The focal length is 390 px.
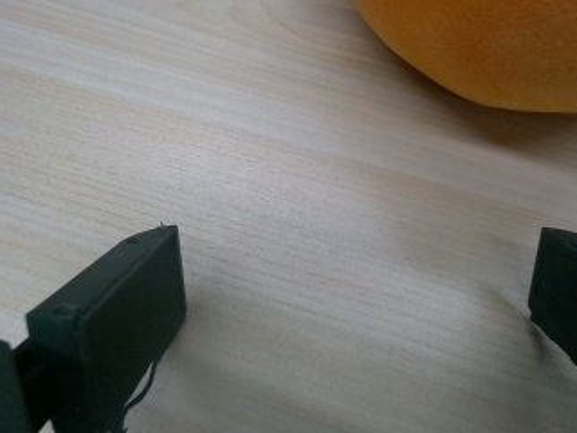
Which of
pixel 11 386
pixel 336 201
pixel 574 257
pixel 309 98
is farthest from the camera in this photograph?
pixel 309 98

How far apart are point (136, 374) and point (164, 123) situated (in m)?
0.09

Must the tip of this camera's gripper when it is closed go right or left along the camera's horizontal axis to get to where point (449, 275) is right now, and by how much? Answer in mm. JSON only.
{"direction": "right", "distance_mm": 26}

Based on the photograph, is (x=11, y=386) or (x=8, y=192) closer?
(x=11, y=386)

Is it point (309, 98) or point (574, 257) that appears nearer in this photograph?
point (574, 257)

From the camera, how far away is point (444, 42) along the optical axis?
0.10 metres

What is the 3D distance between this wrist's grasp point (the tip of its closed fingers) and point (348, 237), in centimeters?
0.1

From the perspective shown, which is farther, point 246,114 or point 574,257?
point 246,114

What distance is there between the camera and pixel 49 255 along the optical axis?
11.3cm

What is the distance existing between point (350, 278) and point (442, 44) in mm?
66

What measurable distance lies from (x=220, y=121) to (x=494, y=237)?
94 millimetres

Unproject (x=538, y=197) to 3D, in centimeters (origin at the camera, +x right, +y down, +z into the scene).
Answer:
(7.7, -0.6, 11.5)

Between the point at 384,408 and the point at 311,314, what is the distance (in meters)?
0.03

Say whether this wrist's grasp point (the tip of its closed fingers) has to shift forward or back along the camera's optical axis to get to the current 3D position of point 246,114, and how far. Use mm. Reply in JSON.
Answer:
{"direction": "forward", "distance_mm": 24}

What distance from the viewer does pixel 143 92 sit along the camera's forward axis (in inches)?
5.58

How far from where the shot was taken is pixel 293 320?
3.98 inches

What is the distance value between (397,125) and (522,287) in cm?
6.4

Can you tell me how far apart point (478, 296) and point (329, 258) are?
4.2 cm

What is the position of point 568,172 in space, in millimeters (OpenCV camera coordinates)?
(91, -14, 119)

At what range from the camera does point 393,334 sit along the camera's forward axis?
0.10 m

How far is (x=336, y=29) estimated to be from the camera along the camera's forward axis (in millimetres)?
155

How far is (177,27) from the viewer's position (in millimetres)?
158

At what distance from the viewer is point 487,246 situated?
0.11 m

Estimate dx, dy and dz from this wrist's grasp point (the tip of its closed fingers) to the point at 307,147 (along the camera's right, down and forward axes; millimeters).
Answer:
(-12, -29, 16)

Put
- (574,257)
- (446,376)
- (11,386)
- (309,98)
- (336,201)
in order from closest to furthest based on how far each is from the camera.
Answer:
(11,386), (574,257), (446,376), (336,201), (309,98)

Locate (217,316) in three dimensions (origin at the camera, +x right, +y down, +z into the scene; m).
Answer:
(-0.018, 0.026, 0.103)

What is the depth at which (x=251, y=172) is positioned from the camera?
0.12 metres
